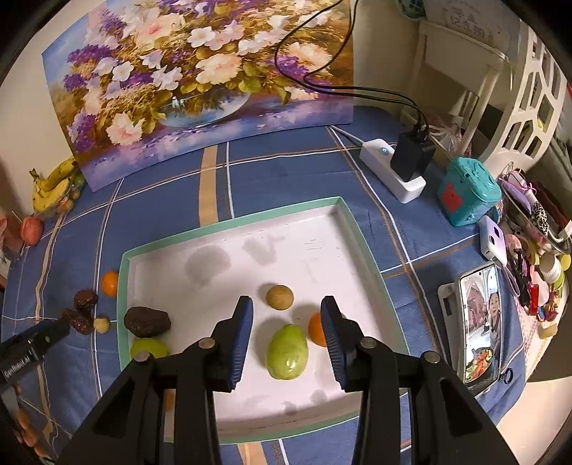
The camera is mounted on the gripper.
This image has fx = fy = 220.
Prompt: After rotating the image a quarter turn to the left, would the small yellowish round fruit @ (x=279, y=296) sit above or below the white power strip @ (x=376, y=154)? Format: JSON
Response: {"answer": "below"}

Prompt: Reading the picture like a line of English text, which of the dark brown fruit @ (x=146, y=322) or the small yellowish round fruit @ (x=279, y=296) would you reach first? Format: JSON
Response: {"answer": "the dark brown fruit"}

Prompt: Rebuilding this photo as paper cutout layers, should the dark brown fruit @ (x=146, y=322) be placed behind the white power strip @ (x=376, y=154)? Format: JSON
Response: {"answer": "no"}

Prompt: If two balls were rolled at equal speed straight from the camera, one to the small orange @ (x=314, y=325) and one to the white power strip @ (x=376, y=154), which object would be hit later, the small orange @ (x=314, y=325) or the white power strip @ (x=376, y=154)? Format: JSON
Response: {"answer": "the white power strip"}

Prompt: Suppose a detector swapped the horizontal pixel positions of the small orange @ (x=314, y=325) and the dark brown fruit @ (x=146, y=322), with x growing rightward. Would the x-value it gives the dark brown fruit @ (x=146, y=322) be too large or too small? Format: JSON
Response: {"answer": "too large"}

